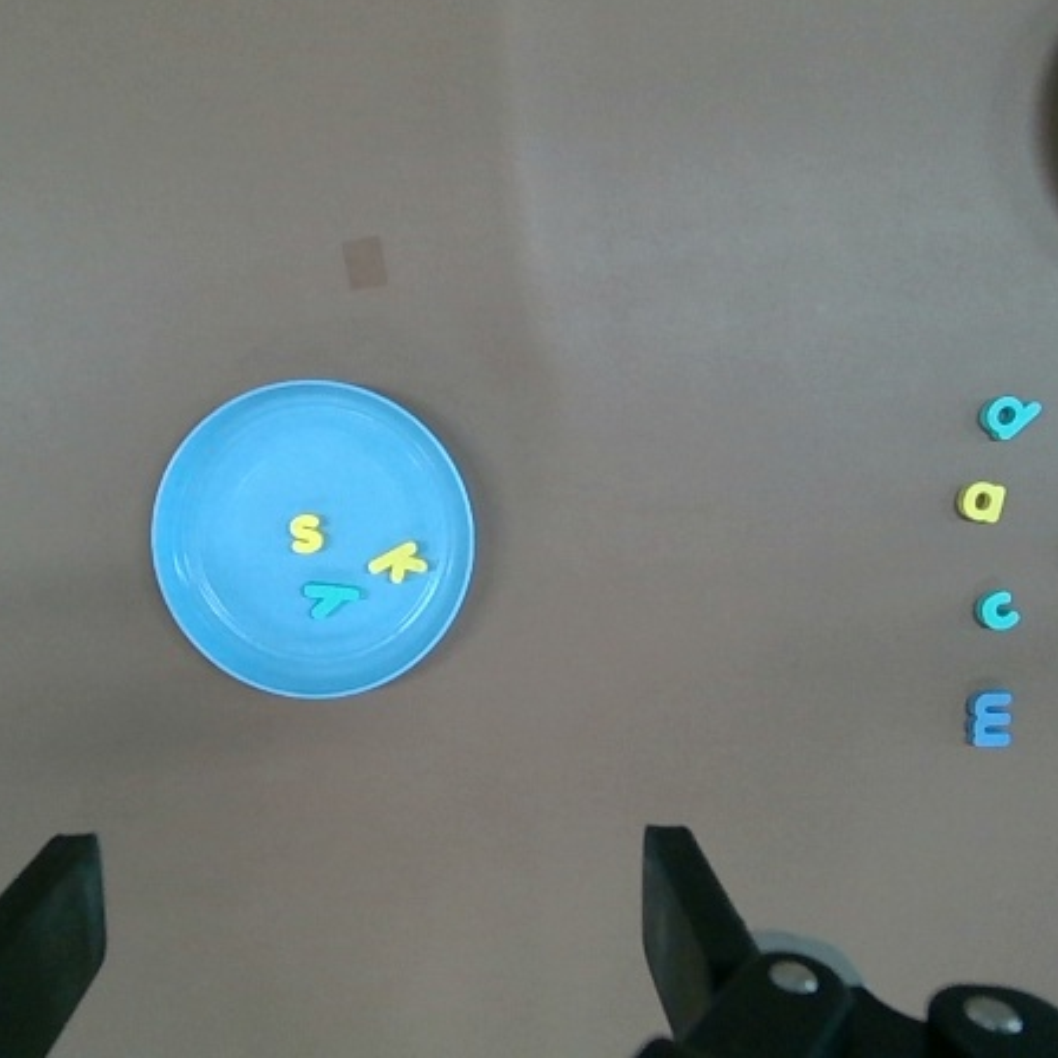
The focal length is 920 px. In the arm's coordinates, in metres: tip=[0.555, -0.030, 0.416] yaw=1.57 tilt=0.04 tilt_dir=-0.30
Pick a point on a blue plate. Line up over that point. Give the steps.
Blue plate: at (315, 520)
Going straight down, the gripper lands at: (426, 520)
Offset right in the picture: about -0.070 m
Offset up in the picture: about 0.001 m
Picture right, in the arm's axes = (cos(yaw), sin(yaw)) = (cos(1.57), sin(1.57)) = (0.001, 1.000)
Picture up, in the arm's axes = (-sin(yaw), cos(yaw)) = (-1.000, 0.001)
Move = offset right * picture right + offset up * picture up = -0.070 * (0.001, 1.000) + 0.001 * (-1.000, 0.001) = (-0.001, -0.070) m
Goal = tip + move = (0.555, -0.030) + (-0.001, -0.070) = (0.554, -0.100) m
Distance to move = sqrt((-0.001)^2 + (-0.070)^2) = 0.070 m
Lined up before moving (within 0.02 m)? 0.070 >= 0.02, so no
